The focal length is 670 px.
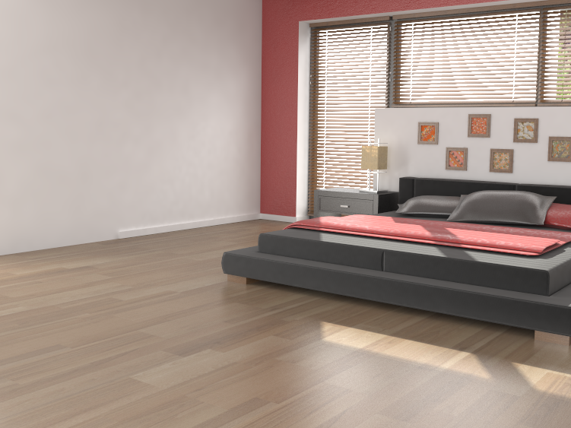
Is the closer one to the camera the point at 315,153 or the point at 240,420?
the point at 240,420

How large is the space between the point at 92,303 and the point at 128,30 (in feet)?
9.81

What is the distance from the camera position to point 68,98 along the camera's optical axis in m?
5.50

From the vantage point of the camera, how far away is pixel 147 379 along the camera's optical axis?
2.63m

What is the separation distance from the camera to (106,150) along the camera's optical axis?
230 inches

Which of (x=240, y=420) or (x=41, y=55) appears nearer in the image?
(x=240, y=420)

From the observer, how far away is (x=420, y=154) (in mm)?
6082

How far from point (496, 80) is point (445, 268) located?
9.85 feet

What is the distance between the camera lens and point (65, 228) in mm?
5584

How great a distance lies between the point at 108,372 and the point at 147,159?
369cm

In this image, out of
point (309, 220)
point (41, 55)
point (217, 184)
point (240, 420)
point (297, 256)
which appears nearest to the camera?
point (240, 420)

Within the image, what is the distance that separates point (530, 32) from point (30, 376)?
4790 mm

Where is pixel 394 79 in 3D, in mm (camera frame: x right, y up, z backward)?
(1072, 1318, -6524)

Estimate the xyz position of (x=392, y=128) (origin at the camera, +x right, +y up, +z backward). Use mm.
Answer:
(1002, 796, -6241)

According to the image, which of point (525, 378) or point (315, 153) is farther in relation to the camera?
point (315, 153)

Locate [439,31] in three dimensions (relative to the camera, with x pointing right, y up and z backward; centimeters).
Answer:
(144, 171, -622)

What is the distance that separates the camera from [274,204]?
7.34 metres

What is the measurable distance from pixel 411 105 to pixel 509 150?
1.18 m

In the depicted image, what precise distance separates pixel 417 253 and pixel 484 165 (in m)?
2.39

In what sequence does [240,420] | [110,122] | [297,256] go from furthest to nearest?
[110,122] > [297,256] > [240,420]

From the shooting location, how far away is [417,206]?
5253mm

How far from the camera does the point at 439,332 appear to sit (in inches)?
128

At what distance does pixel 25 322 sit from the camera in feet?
11.2
